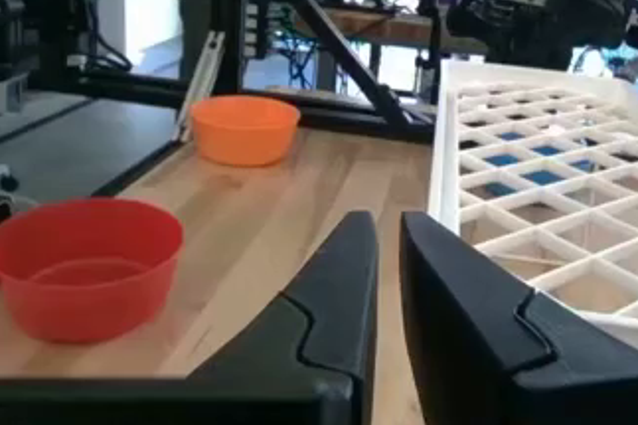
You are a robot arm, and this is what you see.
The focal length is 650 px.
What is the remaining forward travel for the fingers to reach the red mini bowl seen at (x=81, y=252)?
The approach depth from the fingertips to the red mini bowl seen at (x=81, y=252) is about 30.0 centimeters.

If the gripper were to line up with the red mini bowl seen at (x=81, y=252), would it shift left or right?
Relative to the gripper, the red mini bowl seen at (x=81, y=252) is on the left.

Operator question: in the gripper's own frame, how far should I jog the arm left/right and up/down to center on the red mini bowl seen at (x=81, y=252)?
To line the gripper up with the red mini bowl seen at (x=81, y=252) in its own frame, it should move 19.4 centimeters left and 18.0 centimeters down.

